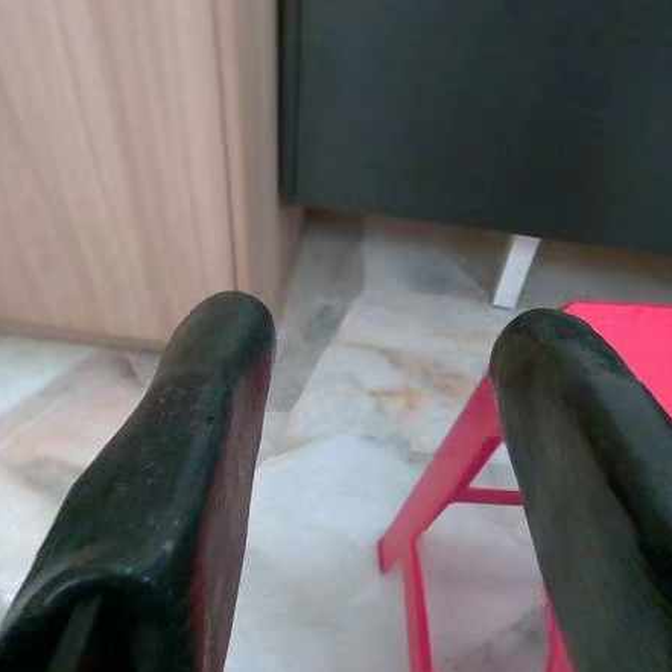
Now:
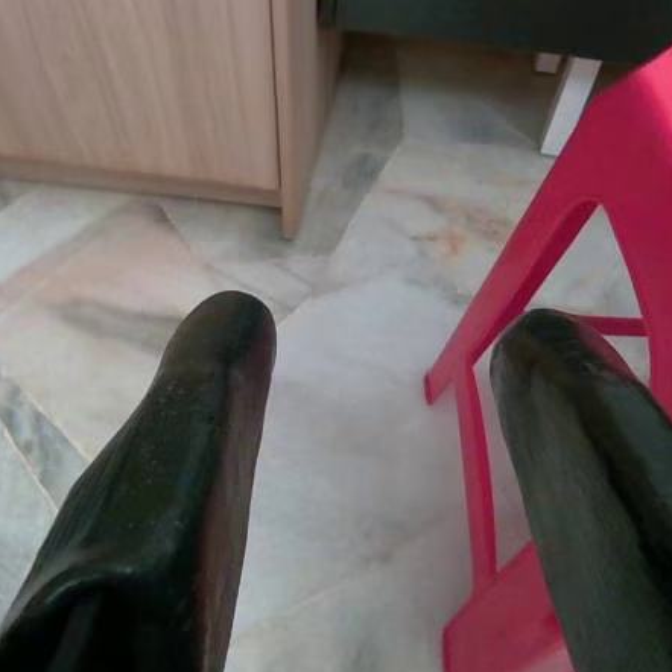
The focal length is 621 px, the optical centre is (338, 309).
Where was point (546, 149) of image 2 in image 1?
[498, 301]
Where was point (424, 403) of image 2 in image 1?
[377, 572]
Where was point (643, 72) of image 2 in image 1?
hidden
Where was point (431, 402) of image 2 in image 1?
[383, 570]
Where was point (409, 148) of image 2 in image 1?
[370, 299]
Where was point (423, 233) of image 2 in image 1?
[380, 388]
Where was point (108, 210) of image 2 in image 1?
[77, 363]
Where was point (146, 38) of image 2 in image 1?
[115, 229]
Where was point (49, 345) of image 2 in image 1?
[6, 510]
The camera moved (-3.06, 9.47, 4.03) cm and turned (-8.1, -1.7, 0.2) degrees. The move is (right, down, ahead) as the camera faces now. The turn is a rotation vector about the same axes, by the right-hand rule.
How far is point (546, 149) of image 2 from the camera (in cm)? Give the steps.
Same point in image 1: (498, 301)
Lens distortion: small
Corrected for the turn = (498, 301) rotated by (8.1, 1.7, -0.2) degrees = (520, 211)
Disparity in y = 211 - 149 = 62 px
Pixels from centre = 211 - 309 = -98 px
Depth = (focal length × move down - pixels from centre × move ahead) / disparity = (621 × 9.47 - (-98) × 4.03) / 62 = (5880.87 - (-394.94)) / 62 = 6275.81 / 62 = 101.2 cm
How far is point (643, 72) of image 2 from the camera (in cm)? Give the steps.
Same point in image 1: hidden, so can't triangulate
Estimated depth ≈ 33.9 cm
